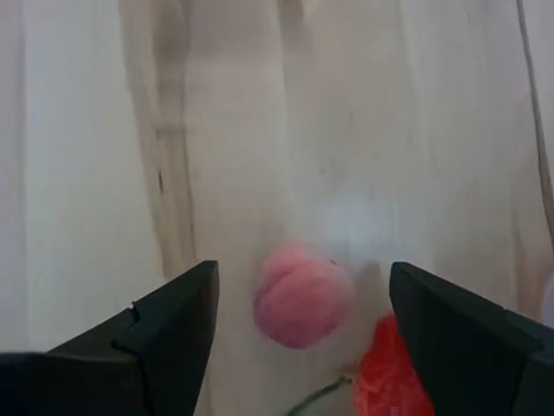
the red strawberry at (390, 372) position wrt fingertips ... Right 2 centimeters; down 2 centimeters; back 2 centimeters
